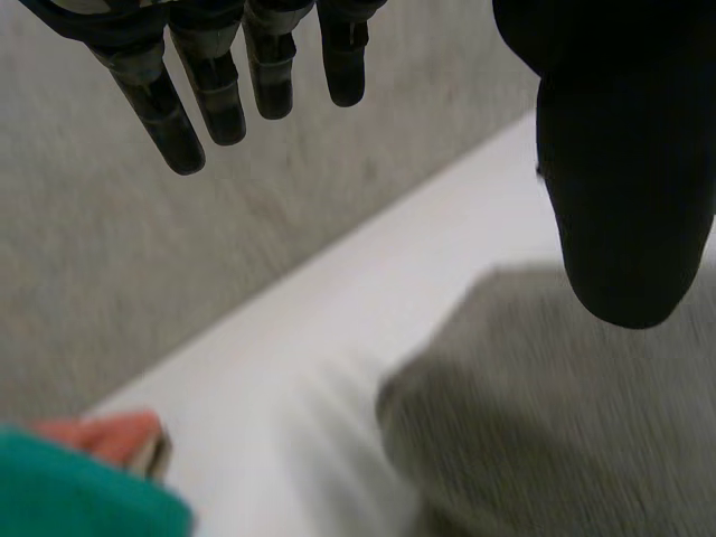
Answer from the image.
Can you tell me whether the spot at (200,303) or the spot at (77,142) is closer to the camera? the spot at (77,142)
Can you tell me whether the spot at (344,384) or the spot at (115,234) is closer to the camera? the spot at (344,384)
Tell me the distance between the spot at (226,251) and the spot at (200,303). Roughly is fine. 85 mm
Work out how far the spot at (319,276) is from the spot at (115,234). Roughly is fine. 275 mm
